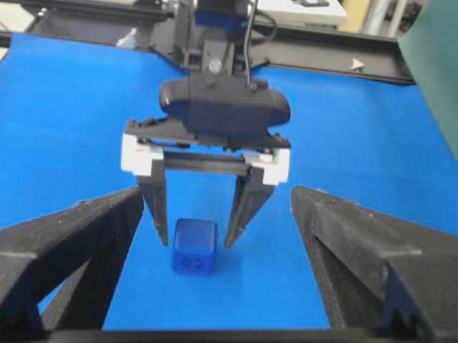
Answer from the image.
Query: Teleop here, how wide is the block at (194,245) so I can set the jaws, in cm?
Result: 4.0
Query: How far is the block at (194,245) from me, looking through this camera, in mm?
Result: 436
